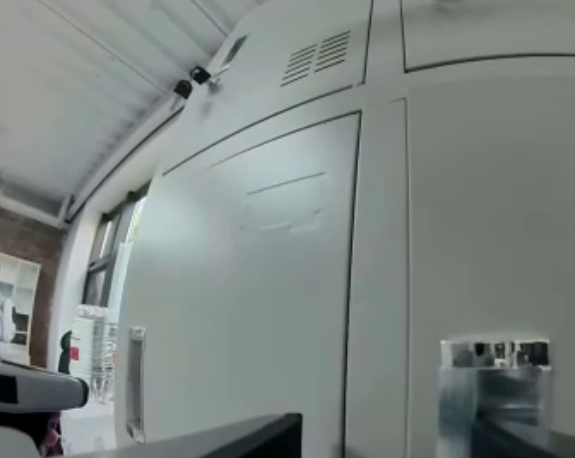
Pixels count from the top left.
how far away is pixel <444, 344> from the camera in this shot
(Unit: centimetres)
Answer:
Depth: 8.2 centimetres.
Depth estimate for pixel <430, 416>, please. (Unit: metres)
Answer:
It's 0.073 metres away.
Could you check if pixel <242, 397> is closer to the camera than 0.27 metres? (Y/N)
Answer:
Y
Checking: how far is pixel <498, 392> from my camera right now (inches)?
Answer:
Maybe 2.4 inches.
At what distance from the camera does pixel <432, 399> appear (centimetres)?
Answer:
7.5 centimetres, roughly.
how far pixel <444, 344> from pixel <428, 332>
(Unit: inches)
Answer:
Roughly 0.3 inches.
